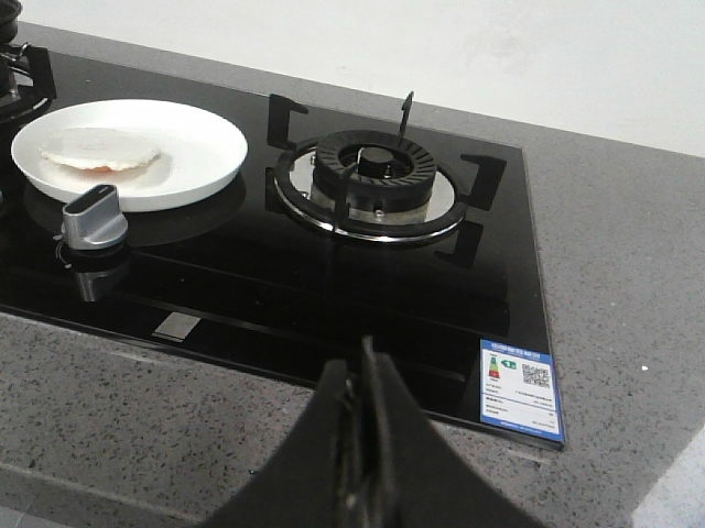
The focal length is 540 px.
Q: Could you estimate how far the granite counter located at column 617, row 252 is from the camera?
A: 48 cm.
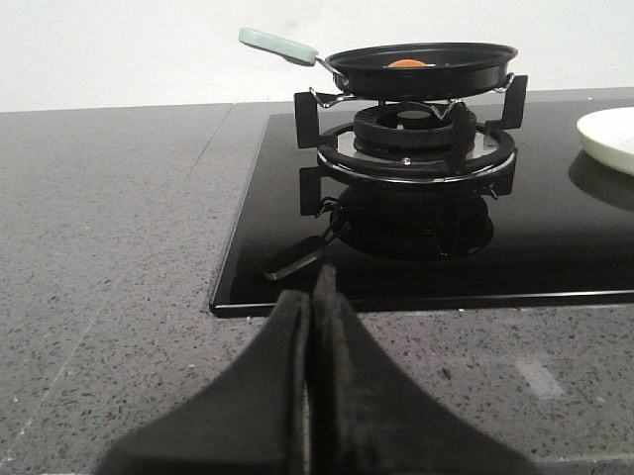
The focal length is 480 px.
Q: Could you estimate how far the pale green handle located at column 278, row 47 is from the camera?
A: 38 cm.
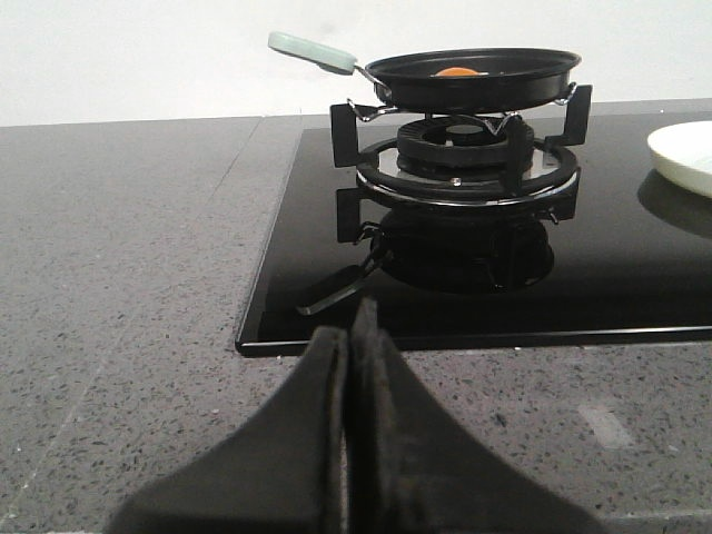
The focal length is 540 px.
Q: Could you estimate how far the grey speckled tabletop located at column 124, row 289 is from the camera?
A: 31 cm.
